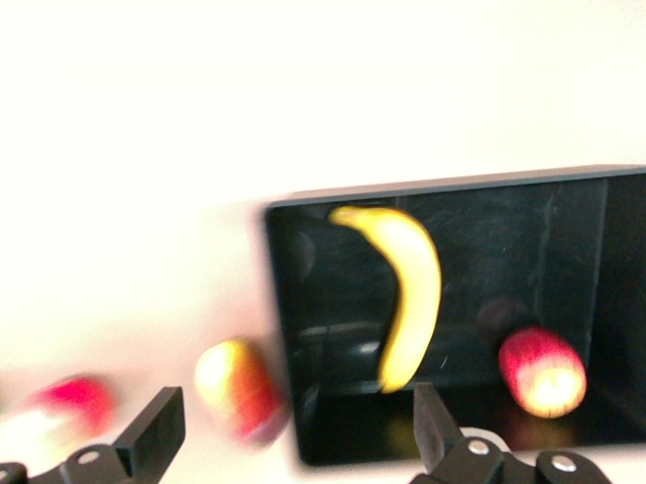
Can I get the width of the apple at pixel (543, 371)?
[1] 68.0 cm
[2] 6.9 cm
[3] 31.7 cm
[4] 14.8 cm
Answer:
[2]
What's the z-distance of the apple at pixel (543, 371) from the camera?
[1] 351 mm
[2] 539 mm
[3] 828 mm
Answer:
[1]
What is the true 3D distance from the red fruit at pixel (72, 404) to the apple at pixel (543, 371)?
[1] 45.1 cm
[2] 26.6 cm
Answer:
[1]
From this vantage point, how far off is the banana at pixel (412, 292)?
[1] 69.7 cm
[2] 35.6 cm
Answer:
[2]
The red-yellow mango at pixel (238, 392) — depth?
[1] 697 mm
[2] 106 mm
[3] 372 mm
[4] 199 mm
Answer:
[3]
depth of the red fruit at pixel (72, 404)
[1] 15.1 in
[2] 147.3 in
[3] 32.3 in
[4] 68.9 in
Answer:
[1]
